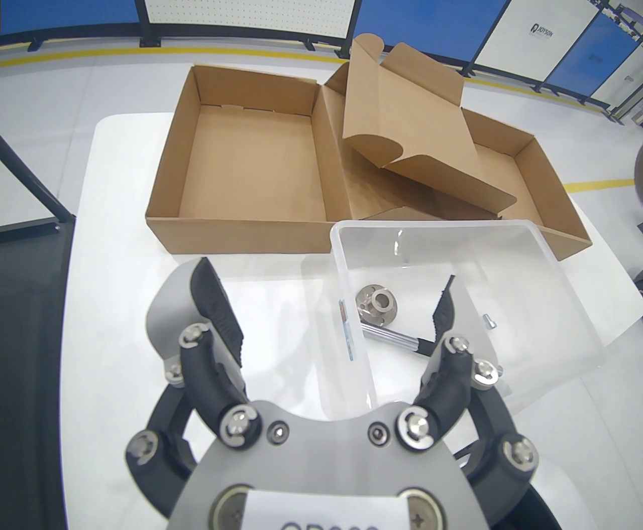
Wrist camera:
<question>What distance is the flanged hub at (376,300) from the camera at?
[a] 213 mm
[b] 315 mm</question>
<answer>b</answer>
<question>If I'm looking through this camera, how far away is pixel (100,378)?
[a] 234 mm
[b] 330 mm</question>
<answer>a</answer>
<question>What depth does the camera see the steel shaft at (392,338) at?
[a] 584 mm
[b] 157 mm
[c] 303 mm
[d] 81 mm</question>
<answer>c</answer>
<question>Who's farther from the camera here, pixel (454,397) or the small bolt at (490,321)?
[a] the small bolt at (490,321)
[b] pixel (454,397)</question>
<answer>a</answer>
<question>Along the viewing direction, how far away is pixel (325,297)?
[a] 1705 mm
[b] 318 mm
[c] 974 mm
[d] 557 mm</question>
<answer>b</answer>
